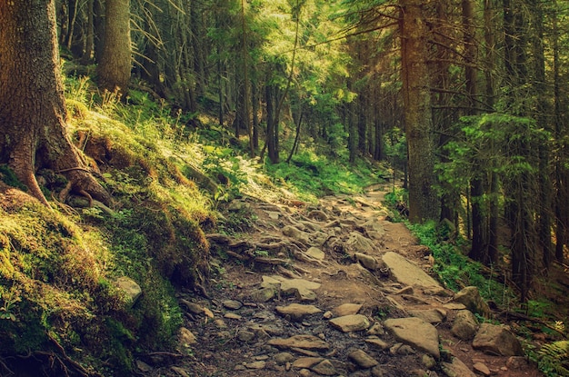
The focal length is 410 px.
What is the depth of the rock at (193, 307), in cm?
505.1
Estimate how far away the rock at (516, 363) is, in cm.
509.8
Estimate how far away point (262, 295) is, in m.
5.781
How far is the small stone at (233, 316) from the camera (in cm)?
516.4
